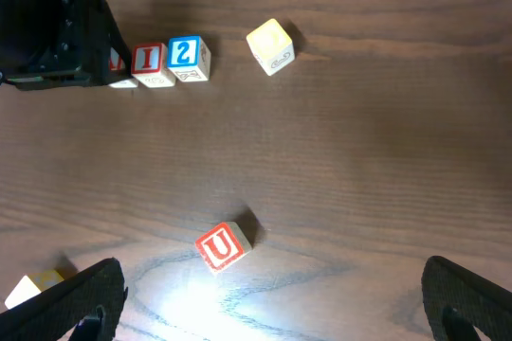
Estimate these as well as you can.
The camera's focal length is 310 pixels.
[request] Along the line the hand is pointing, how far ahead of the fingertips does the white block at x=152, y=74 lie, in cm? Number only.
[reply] 21.4
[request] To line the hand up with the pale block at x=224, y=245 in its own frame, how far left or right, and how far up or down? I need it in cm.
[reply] left: 3.5 / down: 8.2
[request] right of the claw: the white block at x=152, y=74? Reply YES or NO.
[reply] NO
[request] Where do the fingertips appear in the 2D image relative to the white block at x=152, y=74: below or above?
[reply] below
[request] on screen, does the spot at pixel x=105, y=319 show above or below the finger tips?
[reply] below
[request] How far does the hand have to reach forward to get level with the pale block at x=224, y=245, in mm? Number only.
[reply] 121
